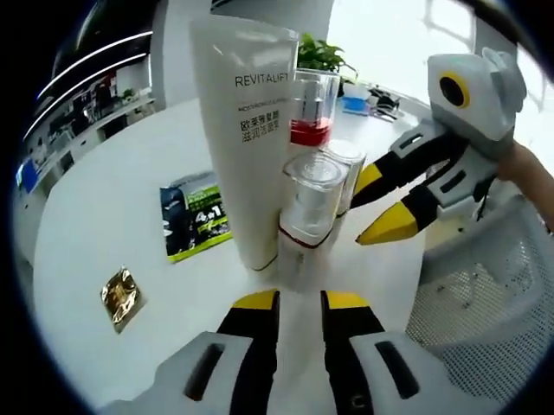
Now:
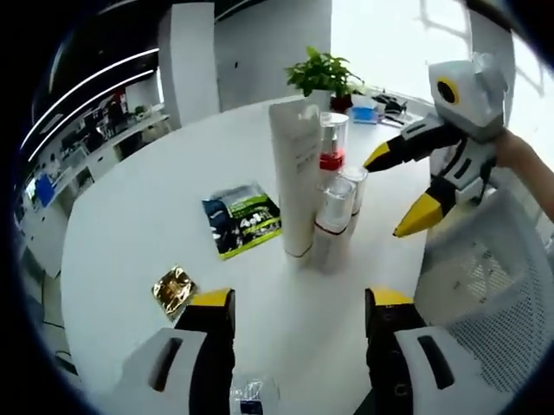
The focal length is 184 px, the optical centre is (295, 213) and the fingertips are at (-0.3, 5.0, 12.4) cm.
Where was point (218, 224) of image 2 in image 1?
[172, 217]
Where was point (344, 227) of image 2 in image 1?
[325, 235]
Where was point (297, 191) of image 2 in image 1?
[244, 170]
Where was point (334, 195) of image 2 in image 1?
[311, 184]
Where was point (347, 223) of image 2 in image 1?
[330, 229]
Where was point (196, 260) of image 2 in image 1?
[142, 262]
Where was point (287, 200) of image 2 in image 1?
[225, 180]
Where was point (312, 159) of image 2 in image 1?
[273, 122]
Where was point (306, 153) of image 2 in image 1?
[262, 107]
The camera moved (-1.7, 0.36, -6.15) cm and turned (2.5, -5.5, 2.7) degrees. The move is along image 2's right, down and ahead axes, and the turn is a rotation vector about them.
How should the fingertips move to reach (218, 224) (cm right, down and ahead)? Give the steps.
Same point in image 1: (172, 217)
Lens distortion: too large to triangulate
Depth by eye ≈ 27.9 cm
Right of the camera ≈ -12.4 cm
Down from the camera ≈ 1.8 cm
Offset = (right, down, depth) − fingertips = (-12.4, 1.8, 27.9) − (-0.3, 5.0, 12.4) = (-12.1, -3.2, 15.5) cm
Would the fingertips close on that exact spot? no
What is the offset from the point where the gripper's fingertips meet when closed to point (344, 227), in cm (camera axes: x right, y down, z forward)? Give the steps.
Same point in image 1: (325, 235)
Lens distortion: small
Without the rotation = (325, 235) rotated by (-2.5, 5.5, -2.7) degrees = (345, 242)
Disparity in y = 242 − 227 = 15 px
Pixels from centre = 242 − 213 = 29 px
Depth = (focal length × move down − pixels from centre × move ahead) / disparity = (184 × 0.36 − 29 × (-6.15)) / 15 = (66.24 − (-178.35)) / 15 = 244.59 / 15 = 16.3 cm
Right of the camera ≈ 4.5 cm
Down from the camera ≈ 1.3 cm
Offset = (right, down, depth) − fingertips = (4.5, 1.3, 16.3) − (-0.3, 5.0, 12.4) = (4.8, -3.7, 3.9) cm
Would the fingertips close on that exact spot? no
